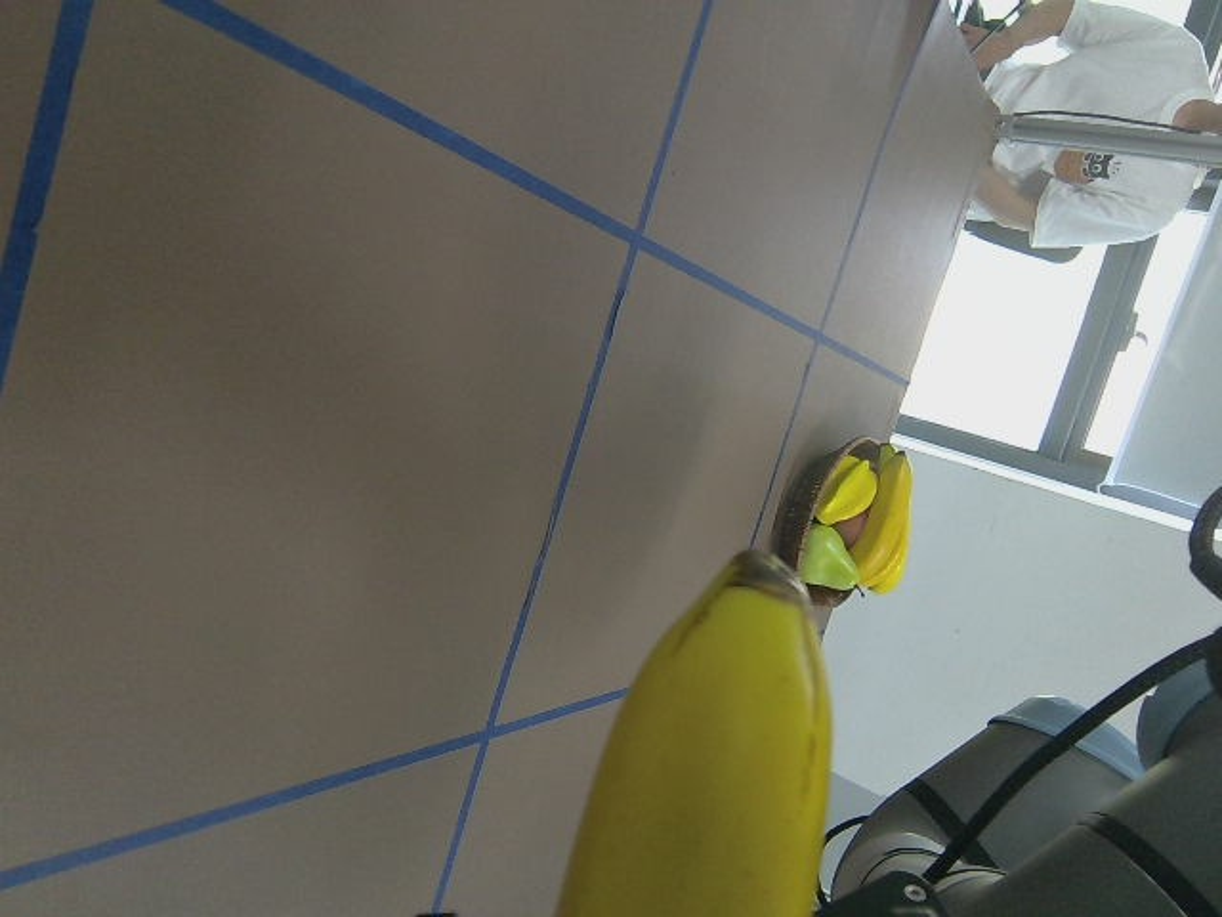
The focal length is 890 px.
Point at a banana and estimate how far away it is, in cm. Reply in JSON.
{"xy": [707, 807], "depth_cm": 13.7}
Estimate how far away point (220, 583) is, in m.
0.453
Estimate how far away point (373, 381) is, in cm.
49.2
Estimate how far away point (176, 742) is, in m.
0.461
